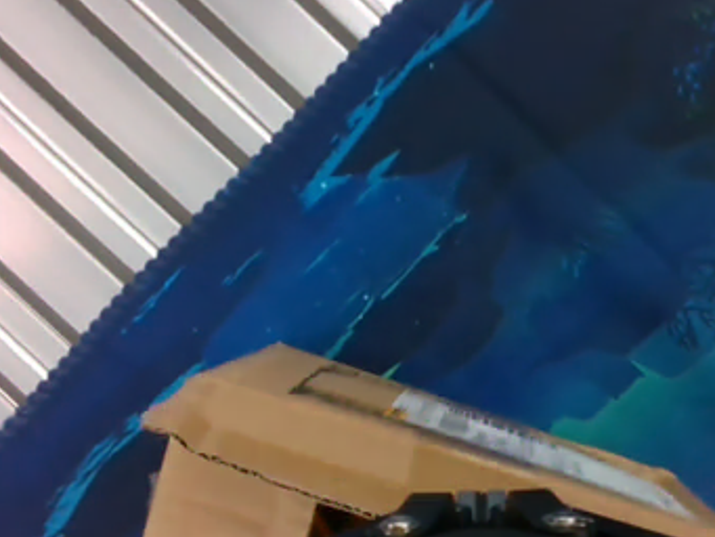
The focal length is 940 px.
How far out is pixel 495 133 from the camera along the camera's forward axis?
1.534 ft

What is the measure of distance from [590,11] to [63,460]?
0.34m

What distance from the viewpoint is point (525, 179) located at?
18.35 inches

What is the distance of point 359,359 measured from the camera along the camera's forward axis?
0.47m

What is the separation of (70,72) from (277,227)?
0.414 ft

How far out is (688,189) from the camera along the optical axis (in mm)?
457

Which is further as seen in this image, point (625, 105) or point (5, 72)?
point (5, 72)

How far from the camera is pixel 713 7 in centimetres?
45.6

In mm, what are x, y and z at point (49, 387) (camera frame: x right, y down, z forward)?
(-149, 58, 492)

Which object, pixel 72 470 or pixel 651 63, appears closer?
pixel 651 63

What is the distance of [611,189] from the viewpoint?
461mm

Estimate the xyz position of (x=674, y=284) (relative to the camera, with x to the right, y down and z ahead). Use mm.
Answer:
(158, 8, 458)

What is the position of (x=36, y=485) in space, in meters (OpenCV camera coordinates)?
(-0.155, 0.106, 0.493)

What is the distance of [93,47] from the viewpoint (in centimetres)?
48.9

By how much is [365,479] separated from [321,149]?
0.748ft

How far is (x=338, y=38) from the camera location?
476 millimetres

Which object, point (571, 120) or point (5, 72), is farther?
point (5, 72)

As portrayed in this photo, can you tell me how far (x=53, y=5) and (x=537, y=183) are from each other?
0.25 m

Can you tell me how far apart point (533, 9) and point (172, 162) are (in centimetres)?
19.4

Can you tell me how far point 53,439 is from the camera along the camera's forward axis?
492 millimetres

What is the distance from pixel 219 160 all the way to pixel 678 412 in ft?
0.86
